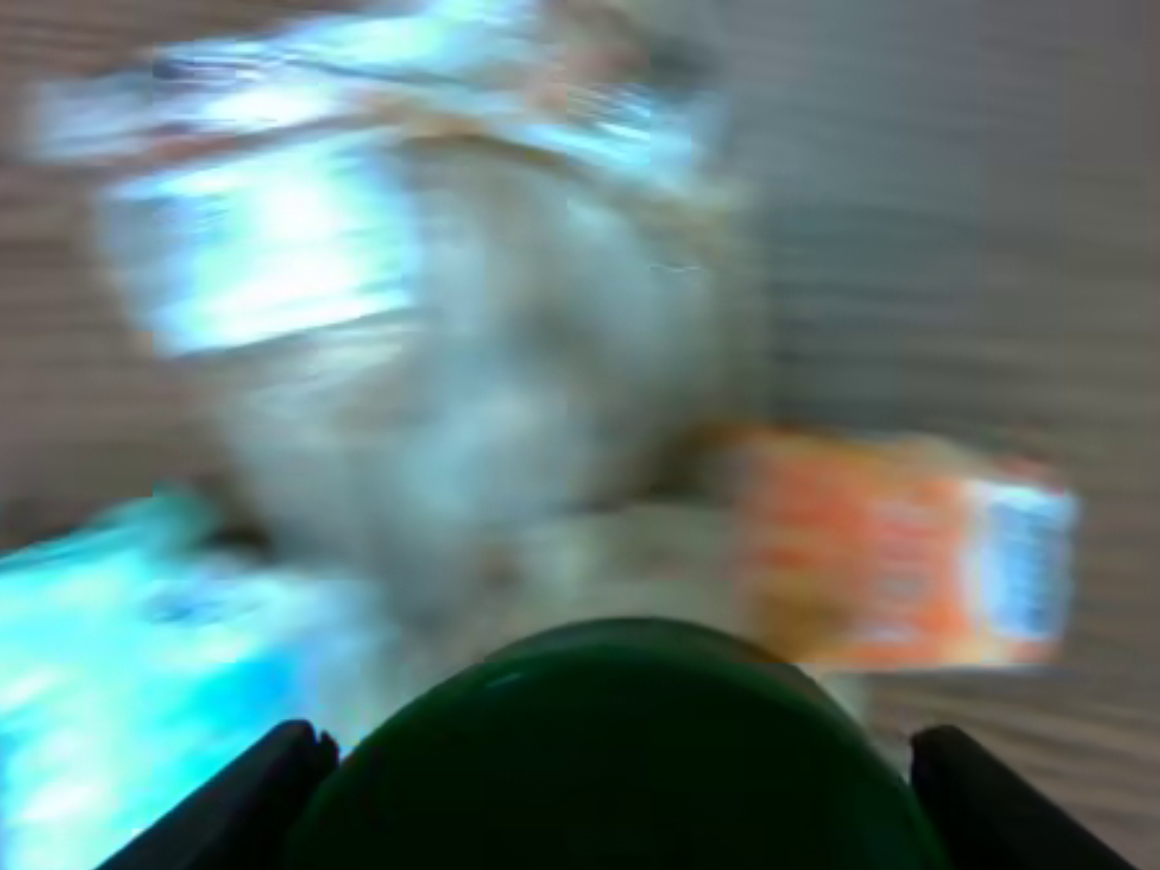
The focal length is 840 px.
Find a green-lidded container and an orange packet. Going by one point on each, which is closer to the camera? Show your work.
Green-lidded container: pixel (630, 780), depth ≈ 7.0 cm
Orange packet: pixel (904, 532), depth ≈ 18.3 cm
Depths: 7.0 < 18.3
Closer: green-lidded container
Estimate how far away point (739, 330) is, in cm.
20.8
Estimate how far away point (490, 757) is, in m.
0.071
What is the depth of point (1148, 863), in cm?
23.0
